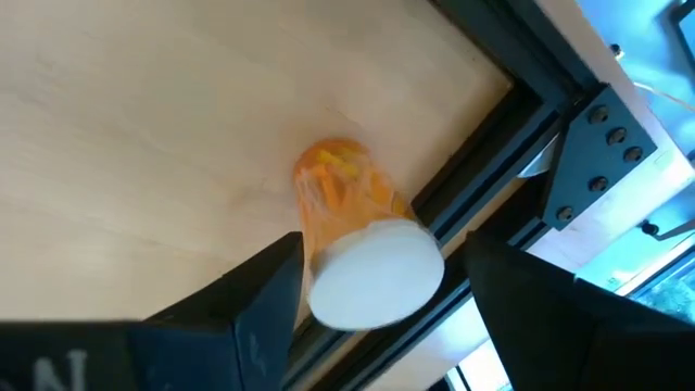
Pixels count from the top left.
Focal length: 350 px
Please verify whether the lens is less than 0.4 m from the spot at pixel (x=581, y=223). Reply YES or NO.
Answer: YES
Which of the spot at pixel (x=538, y=235) or the spot at pixel (x=46, y=242) is the shorter distance from the camera?
Answer: spot at pixel (x=46, y=242)
The spot at pixel (x=5, y=210) is how far from the camera (m)? A rough figure will do. Digits only.
Answer: 0.13
Along the viewing direction, how far away is the spot at pixel (x=41, y=312) (m)? A rough figure will do. Digits only.
Answer: 0.16
Checking: how far is the spot at pixel (x=79, y=190) from my camera right now (m)? A rough figure will do. Digits only.
Answer: 0.13
